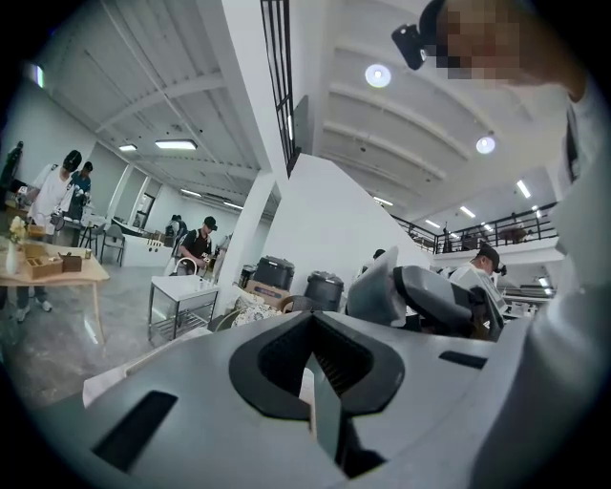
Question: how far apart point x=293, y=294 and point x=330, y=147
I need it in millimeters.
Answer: About 5667 millimeters

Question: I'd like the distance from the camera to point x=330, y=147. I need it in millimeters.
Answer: About 5253 millimeters

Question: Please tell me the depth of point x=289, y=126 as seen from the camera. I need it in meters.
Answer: About 2.338 meters

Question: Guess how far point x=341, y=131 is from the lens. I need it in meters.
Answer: About 4.285 meters

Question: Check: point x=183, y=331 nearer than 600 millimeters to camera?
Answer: No

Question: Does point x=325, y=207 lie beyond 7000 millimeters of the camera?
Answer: No

